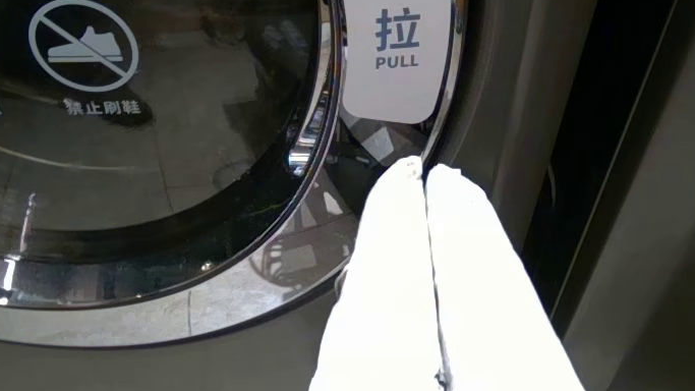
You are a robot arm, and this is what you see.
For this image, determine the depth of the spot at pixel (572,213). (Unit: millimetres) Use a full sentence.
The distance between the lens and the spot at pixel (572,213) is 482 mm.
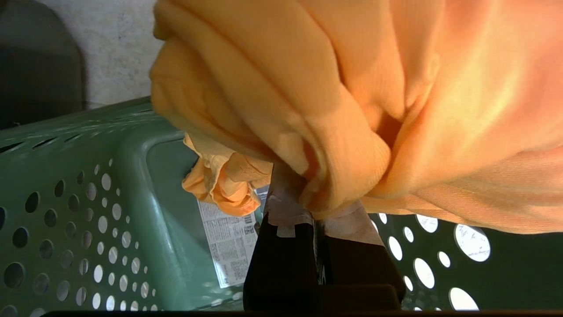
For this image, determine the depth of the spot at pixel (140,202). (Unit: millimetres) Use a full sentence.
The distance between the lens and the spot at pixel (140,202) is 393 mm.
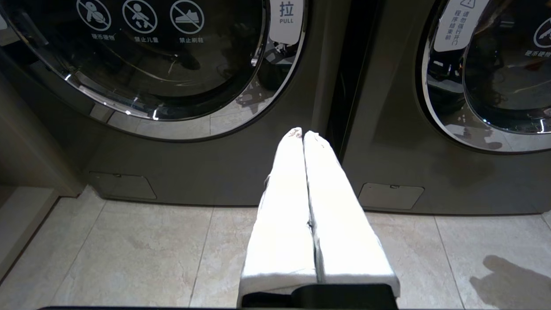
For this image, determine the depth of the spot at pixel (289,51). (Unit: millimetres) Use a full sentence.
The distance between the lens and the spot at pixel (289,51) is 494 mm.
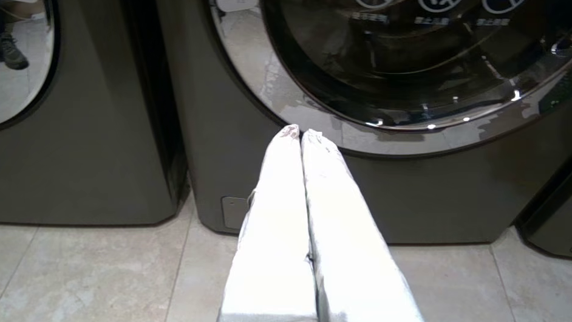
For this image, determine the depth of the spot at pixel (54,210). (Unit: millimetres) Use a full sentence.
The distance between the lens and the spot at pixel (54,210) is 788 mm.
